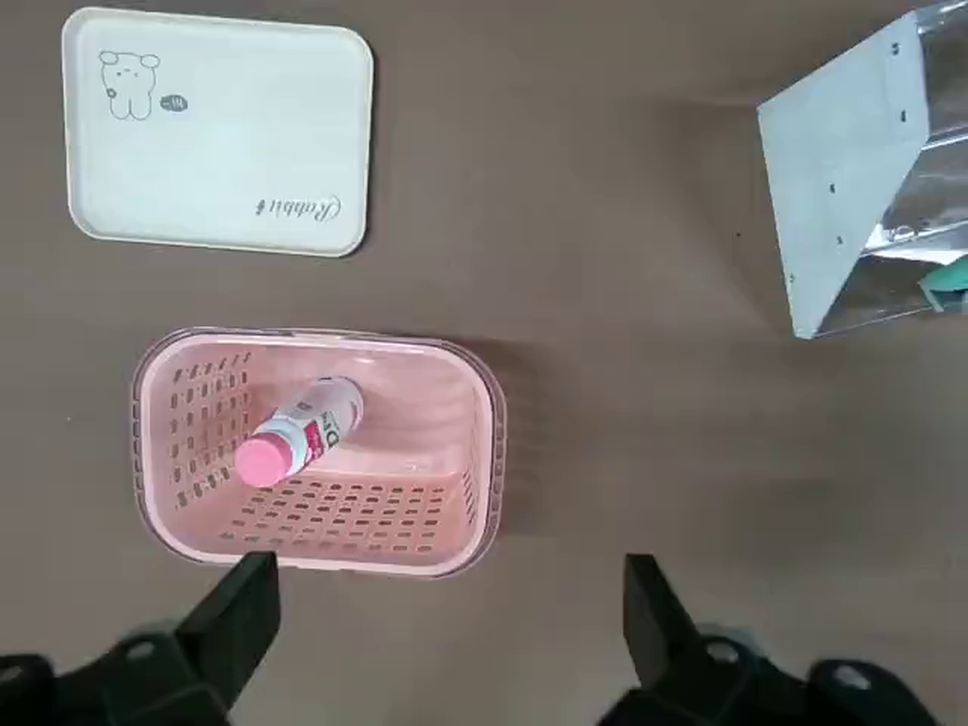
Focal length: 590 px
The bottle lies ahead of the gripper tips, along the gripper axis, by 12.5 in.
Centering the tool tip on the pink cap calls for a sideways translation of 6.3 in to the left.
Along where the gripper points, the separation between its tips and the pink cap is 10.6 in.
